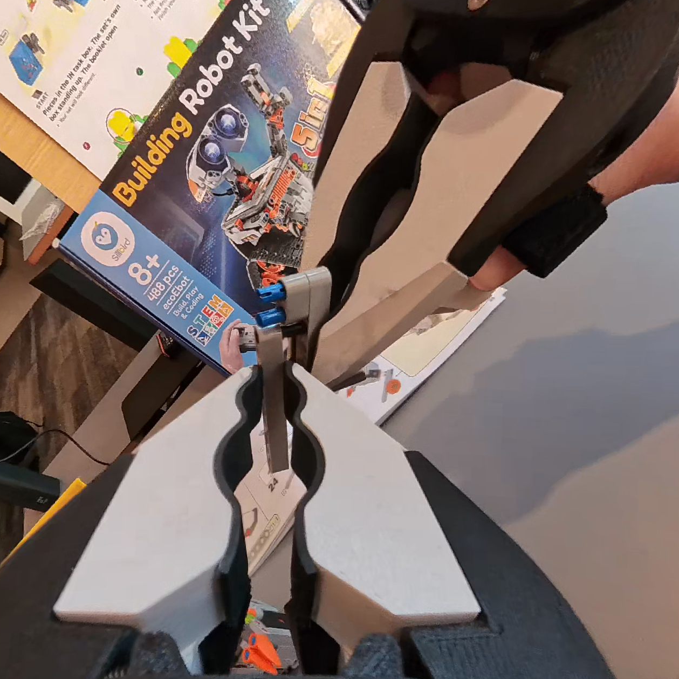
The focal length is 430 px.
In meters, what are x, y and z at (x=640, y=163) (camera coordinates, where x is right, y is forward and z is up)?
(0.077, 0.138, 0.043)

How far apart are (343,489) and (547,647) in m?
0.04

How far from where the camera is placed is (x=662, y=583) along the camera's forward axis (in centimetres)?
22.9

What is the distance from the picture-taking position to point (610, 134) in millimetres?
108

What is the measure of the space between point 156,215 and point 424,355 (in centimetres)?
26.7

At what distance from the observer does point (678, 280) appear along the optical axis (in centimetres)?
31.6

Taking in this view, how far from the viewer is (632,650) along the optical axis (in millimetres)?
218

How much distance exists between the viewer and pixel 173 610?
0.186 ft

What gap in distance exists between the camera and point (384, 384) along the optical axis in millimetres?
379

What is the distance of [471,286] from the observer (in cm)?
15.3

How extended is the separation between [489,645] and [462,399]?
29.4cm

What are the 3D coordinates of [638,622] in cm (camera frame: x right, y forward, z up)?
(14.9, 22.4, -14.6)

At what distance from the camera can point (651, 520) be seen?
0.811 feet

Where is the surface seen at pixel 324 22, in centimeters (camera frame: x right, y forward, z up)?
(-2.0, 42.0, 25.9)

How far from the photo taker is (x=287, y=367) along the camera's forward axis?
0.13 m

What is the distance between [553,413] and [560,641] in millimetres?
267
